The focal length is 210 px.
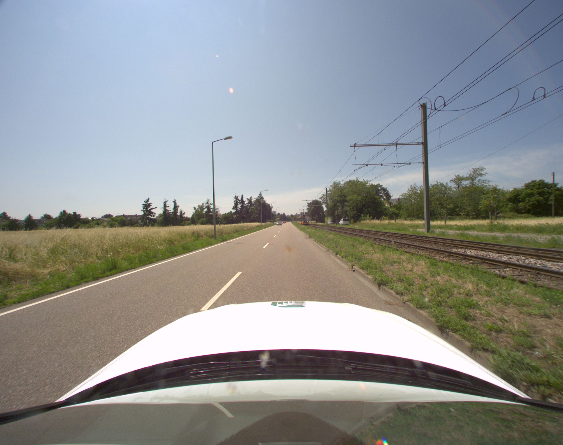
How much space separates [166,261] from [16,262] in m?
3.79

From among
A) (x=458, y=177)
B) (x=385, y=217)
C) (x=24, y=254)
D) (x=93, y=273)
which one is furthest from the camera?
(x=458, y=177)

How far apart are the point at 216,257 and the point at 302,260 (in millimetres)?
3773

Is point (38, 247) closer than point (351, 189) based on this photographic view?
Yes

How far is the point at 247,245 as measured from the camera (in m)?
13.9

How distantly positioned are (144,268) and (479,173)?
70.7m

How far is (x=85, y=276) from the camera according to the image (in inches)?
231

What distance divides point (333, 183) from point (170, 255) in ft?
245

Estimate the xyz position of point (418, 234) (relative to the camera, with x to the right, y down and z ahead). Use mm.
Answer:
(10229, 1047, 16246)

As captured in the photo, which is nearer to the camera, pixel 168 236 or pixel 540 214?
pixel 168 236

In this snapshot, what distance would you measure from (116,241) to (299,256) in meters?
8.41

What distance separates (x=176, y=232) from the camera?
1587cm

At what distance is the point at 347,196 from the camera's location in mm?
62227

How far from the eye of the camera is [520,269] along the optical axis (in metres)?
5.77

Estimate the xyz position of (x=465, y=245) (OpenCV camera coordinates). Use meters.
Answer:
(8.67, 1.16, 10.13)

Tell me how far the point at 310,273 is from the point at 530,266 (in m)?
5.88

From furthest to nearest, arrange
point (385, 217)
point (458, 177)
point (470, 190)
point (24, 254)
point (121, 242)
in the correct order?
point (458, 177) → point (470, 190) → point (385, 217) → point (121, 242) → point (24, 254)

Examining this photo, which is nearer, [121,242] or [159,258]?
[159,258]

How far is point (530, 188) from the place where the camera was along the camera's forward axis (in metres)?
58.4

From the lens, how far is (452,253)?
27.5ft

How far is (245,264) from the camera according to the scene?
7.68 metres

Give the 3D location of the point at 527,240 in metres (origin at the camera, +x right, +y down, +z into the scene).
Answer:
(11.85, 0.91, 10.32)

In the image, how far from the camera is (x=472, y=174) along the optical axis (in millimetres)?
53586
